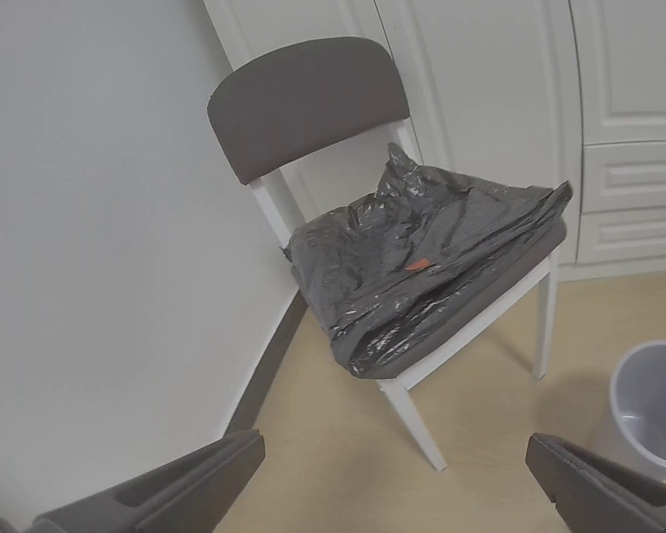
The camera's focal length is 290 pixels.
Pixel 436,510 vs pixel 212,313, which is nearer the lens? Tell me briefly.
It's pixel 436,510.

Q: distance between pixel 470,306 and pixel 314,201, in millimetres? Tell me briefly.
It comes to 651 millimeters.

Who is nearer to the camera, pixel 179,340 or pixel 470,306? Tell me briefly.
Pretty sure it's pixel 470,306.

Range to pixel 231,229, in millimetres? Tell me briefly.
Depth: 935 millimeters.

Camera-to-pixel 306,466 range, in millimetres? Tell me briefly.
Depth: 656 millimeters.

